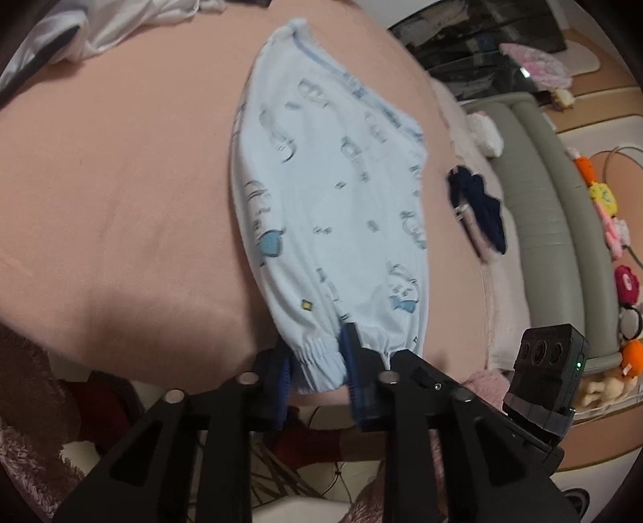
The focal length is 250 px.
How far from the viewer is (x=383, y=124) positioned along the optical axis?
0.813ft

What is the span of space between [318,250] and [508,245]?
0.802m

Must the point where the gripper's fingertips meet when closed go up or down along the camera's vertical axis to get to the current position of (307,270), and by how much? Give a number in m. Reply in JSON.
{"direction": "up", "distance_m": 0.034}

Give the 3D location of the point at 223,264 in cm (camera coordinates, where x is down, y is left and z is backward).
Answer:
(-0.2, 4.4, -11.1)

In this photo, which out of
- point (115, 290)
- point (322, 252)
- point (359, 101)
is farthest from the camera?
point (359, 101)

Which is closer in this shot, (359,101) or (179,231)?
(179,231)

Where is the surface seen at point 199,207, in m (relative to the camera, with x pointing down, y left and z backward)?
(-0.029, 0.056, -0.107)

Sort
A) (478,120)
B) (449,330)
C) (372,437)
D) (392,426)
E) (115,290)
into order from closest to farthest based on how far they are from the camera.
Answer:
(392,426), (115,290), (449,330), (372,437), (478,120)

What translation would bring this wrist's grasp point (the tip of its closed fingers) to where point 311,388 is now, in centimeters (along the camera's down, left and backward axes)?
(1.7, 0.2, 3.2)

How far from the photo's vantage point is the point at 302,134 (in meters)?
0.153

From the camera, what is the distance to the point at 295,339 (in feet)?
0.319

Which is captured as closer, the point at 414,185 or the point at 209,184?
the point at 209,184

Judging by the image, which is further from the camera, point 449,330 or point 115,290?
point 449,330

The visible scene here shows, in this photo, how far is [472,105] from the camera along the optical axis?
1.010 metres

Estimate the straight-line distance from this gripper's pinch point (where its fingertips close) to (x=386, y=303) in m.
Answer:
0.056

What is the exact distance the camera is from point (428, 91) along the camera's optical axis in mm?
713

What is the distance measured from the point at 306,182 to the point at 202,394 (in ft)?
0.408

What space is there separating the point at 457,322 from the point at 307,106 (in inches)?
12.94

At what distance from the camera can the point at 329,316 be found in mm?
108

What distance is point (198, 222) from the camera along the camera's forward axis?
0.106 metres

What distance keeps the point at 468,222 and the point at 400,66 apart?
526 mm

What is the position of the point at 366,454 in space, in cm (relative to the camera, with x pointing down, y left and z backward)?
(33.3, -8.9, -34.6)

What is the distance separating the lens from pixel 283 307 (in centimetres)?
10.2

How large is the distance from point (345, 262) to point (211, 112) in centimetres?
12.3

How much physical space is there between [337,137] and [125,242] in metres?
0.167

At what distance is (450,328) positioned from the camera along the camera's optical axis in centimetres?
28.9

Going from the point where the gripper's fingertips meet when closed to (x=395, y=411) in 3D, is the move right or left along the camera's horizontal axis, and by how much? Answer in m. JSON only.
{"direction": "right", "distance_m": 0.022}
